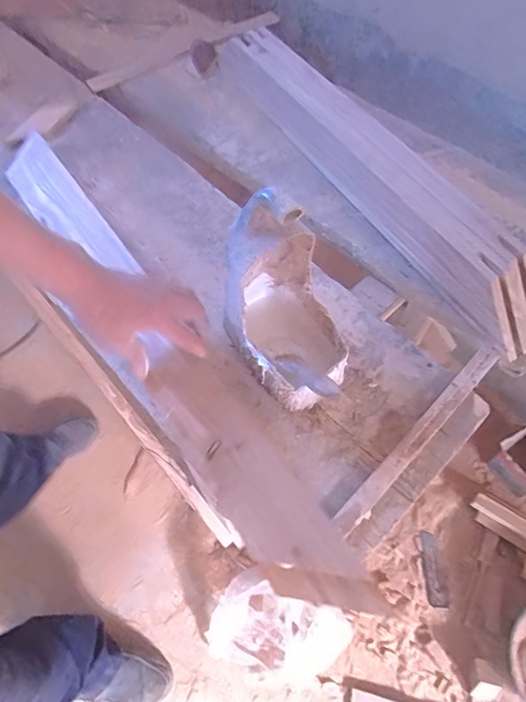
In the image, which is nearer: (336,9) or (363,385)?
(363,385)

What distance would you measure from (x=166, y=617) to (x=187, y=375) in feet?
2.595

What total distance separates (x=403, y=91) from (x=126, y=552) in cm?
128.5

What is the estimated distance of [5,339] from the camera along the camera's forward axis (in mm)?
1332

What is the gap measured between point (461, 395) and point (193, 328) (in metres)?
0.327

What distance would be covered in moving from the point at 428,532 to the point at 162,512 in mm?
653

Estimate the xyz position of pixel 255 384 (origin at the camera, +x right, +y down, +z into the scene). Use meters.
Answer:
(-0.009, 0.040, 0.547)

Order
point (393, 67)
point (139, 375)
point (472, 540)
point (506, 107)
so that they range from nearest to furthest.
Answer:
1. point (139, 375)
2. point (506, 107)
3. point (393, 67)
4. point (472, 540)

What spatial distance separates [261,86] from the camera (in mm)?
789

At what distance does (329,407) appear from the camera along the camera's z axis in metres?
0.537

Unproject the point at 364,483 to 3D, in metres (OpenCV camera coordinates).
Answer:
(0.108, 0.140, 0.488)

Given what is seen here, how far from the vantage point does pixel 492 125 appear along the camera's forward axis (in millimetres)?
891

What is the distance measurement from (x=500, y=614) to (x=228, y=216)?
1028 millimetres

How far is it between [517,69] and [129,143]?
0.671 metres

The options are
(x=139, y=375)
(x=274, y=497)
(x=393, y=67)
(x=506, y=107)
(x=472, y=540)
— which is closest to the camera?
(x=274, y=497)

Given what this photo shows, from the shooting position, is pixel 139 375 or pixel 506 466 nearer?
pixel 139 375

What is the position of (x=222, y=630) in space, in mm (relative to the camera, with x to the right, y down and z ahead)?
(-89, 605, 1000)

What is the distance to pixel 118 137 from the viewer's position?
0.799 metres

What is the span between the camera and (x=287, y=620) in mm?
962

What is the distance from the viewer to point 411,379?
0.559m

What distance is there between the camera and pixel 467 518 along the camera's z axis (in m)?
1.124

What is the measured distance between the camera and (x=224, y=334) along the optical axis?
0.568 m

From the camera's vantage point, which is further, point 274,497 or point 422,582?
point 422,582
